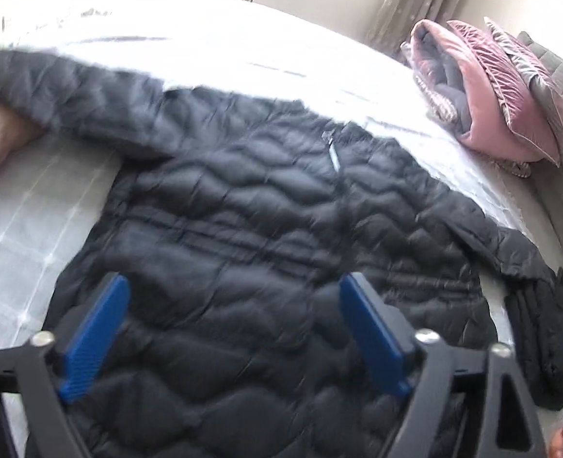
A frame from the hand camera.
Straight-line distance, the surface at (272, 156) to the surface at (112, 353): 31 cm.
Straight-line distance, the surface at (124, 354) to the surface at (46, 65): 41 cm.
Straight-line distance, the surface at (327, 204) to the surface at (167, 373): 27 cm.
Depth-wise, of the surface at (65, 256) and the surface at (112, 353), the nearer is the surface at (112, 353).
